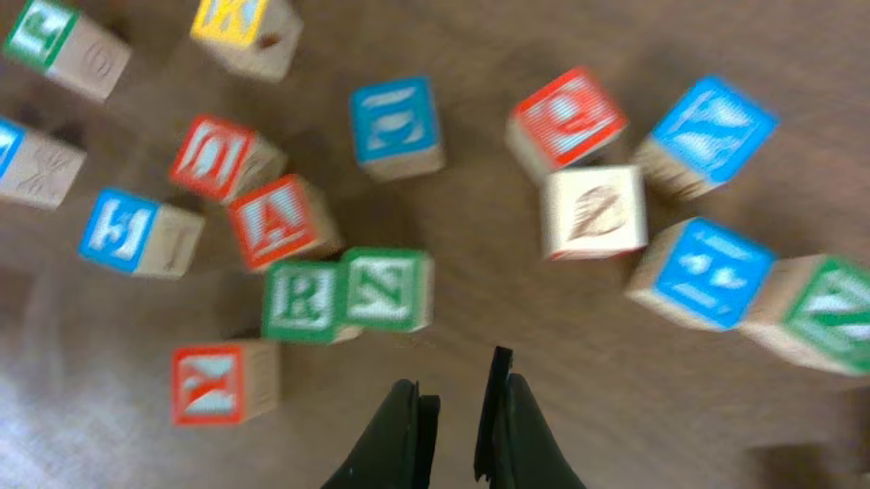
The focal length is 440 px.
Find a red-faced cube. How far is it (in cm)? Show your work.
Location: (279, 216)
Edges: (265, 186), (296, 257)
Apparent size = sqrt((296 - 265)^2 + (257 - 186)^2) = 77 px
True size ≈ 3.2 cm
Depth = focal length * true size / apparent size = 440 * 3.2 / 77 = 18.3 cm
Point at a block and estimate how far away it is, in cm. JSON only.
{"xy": [704, 266], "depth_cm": 15.1}
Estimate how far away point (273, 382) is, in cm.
19.4
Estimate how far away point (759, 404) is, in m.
0.17
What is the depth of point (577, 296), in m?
0.18
